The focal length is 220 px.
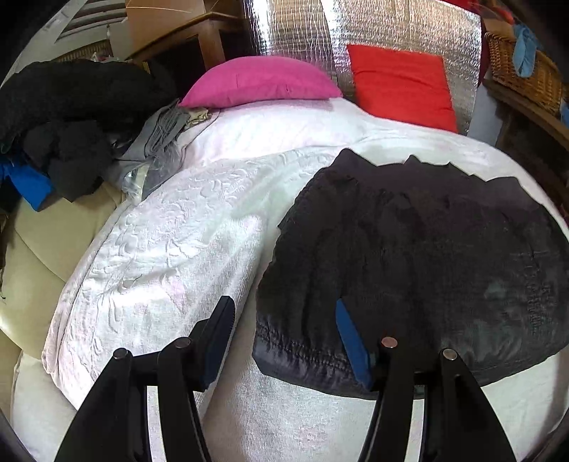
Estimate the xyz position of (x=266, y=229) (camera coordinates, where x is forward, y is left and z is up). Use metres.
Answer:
(0.265, 0.020, 0.017)

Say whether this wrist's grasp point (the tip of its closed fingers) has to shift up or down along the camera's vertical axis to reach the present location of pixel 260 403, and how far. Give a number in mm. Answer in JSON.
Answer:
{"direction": "down", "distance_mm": 98}

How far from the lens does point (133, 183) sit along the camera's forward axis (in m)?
0.408

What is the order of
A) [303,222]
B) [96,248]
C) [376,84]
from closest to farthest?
[303,222] → [96,248] → [376,84]

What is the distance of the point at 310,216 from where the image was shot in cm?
20.4

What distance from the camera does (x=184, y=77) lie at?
22.75 inches

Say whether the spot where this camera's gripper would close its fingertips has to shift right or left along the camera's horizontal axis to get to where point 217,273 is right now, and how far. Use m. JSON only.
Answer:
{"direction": "left", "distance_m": 0.073}

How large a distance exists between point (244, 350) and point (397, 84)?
33.73 inches

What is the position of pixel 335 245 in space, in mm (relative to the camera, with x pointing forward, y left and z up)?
(180, -44, -2)

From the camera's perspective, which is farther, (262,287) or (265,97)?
(265,97)

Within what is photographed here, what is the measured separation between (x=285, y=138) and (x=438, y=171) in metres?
0.329

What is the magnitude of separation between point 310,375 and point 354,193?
186mm

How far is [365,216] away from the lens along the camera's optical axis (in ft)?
0.661

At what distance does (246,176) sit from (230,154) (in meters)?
0.151

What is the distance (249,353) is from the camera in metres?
0.174

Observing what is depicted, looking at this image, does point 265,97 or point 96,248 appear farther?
point 265,97

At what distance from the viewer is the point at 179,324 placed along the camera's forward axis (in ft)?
0.662

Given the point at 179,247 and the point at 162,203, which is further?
the point at 162,203

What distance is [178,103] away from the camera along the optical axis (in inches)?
18.68

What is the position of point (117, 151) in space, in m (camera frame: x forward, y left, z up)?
(0.359, 0.377, 0.210)

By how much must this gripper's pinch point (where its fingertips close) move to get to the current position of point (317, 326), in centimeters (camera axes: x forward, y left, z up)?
(0.2, -2.2, -1.8)

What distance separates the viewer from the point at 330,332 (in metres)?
0.128

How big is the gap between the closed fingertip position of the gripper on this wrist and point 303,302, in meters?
0.021

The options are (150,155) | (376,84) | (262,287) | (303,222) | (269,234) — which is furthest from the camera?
(376,84)

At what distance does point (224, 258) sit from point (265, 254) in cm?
4.9

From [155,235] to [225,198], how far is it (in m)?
0.134

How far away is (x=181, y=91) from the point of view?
1.758 feet
